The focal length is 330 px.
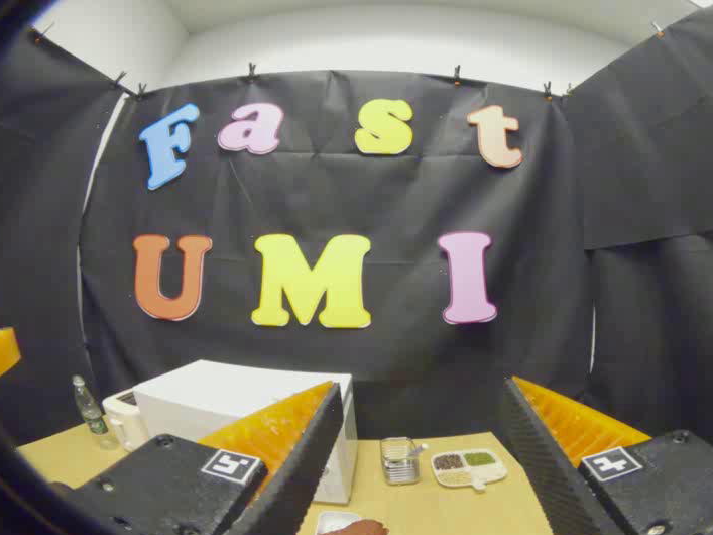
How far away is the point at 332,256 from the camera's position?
969 mm

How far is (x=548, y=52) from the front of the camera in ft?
4.58

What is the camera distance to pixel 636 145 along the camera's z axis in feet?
2.10

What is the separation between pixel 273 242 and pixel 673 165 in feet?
3.97

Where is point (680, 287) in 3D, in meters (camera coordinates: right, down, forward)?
(0.819, 0.070, 0.515)

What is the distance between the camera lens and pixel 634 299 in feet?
2.24

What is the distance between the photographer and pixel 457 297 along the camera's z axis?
3.024ft

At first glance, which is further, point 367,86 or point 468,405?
point 367,86

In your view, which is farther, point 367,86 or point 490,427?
point 367,86

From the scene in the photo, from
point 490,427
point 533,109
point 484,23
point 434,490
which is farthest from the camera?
point 484,23

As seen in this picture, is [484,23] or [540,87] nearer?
[540,87]

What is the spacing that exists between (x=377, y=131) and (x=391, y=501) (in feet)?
3.86

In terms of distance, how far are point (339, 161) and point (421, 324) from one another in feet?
2.09

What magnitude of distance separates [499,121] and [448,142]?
0.24 m

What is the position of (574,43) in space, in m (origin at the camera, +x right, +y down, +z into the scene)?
(1.518, -1.910, 1.418)

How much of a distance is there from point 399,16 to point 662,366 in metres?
2.36

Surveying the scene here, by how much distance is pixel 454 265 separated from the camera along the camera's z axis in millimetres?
936

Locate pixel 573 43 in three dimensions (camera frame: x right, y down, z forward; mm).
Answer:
(1506, -1903, 1418)

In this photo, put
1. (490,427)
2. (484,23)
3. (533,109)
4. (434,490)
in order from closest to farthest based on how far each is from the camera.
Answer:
1. (434,490)
2. (490,427)
3. (533,109)
4. (484,23)

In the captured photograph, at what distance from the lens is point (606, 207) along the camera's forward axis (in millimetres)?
807

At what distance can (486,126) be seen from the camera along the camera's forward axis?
99.7 centimetres

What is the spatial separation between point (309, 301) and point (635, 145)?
1.16 m

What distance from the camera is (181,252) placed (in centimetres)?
92.9
